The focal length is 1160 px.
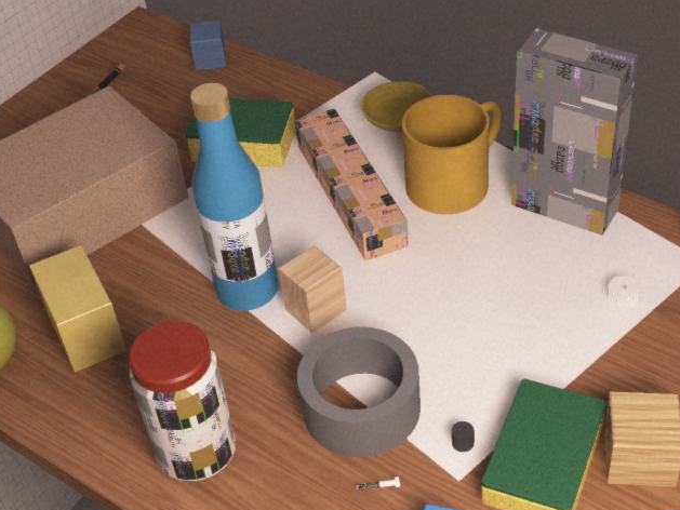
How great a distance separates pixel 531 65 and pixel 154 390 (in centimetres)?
44.0

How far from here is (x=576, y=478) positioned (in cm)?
89.6

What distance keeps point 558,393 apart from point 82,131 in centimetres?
54.8

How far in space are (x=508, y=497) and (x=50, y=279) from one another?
0.451 m

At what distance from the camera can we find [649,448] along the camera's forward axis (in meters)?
0.886

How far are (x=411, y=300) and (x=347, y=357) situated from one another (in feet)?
0.349

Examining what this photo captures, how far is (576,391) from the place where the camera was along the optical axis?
0.993 metres

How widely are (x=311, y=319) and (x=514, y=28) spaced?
65.97 inches

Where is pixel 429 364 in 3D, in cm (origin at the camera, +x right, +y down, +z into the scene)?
(8.0, 9.7, 102.6)

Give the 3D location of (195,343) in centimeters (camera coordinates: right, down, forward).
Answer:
(-11.1, 6.8, 89.1)

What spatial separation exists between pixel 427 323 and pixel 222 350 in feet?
0.620

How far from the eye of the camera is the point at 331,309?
1061 millimetres

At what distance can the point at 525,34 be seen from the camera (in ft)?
8.381

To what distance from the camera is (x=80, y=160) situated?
1.143m

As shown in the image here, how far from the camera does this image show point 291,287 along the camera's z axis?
3.424 feet

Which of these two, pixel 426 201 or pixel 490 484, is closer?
pixel 490 484

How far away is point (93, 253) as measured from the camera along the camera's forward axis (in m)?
1.162

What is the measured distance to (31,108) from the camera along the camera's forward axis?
134.0 centimetres

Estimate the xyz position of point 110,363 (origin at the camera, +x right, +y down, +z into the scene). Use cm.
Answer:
(-20.8, 9.9, 105.8)
